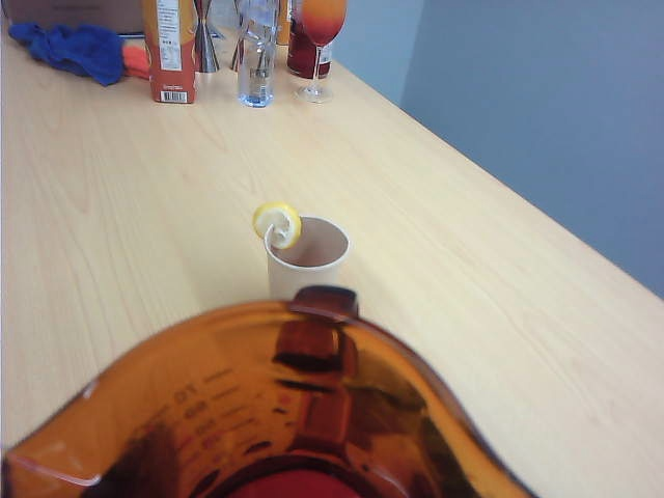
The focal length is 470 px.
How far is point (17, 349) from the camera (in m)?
0.390
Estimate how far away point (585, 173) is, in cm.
171.6
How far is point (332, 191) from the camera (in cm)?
65.3
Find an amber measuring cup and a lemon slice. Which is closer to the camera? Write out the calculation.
Amber measuring cup: at (245, 394), depth ≈ 8.2 cm
Lemon slice: at (277, 215), depth ≈ 41.6 cm
Comparison: 8.2 < 41.6
Closer to the camera: amber measuring cup
